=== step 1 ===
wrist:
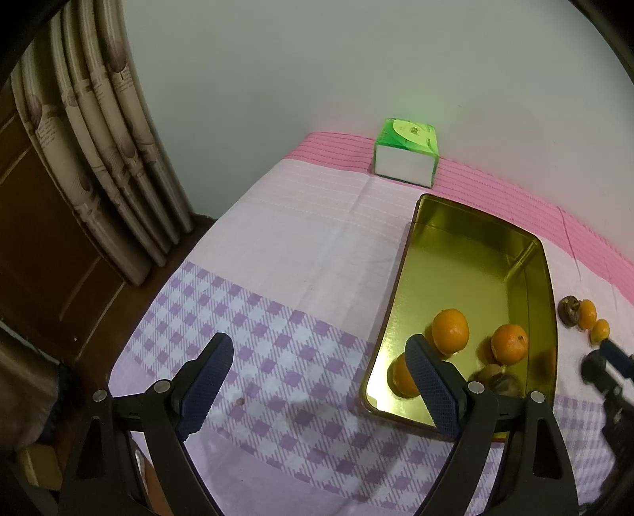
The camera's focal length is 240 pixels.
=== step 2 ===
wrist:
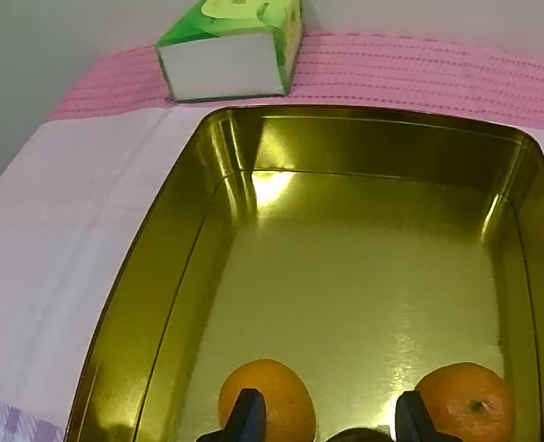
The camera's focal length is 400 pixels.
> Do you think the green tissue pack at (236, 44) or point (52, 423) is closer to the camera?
Point (52, 423)
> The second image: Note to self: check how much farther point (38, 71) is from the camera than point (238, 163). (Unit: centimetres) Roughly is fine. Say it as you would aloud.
Twenty-four centimetres
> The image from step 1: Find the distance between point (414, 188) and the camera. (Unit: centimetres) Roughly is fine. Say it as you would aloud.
Thirty-four centimetres
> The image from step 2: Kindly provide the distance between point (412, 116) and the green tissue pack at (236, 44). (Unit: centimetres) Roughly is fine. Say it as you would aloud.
Fifteen centimetres
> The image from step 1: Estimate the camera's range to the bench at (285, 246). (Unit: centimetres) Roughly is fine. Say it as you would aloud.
Twenty-eight centimetres
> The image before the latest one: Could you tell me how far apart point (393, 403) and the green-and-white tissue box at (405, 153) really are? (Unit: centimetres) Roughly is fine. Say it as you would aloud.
Thirty-one centimetres
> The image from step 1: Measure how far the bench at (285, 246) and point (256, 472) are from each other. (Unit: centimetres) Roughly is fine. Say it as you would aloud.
Twenty-three centimetres
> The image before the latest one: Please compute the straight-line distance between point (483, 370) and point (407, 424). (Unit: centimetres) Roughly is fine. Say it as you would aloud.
Ten centimetres
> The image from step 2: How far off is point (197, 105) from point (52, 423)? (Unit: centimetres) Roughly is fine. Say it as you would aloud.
Twenty-five centimetres
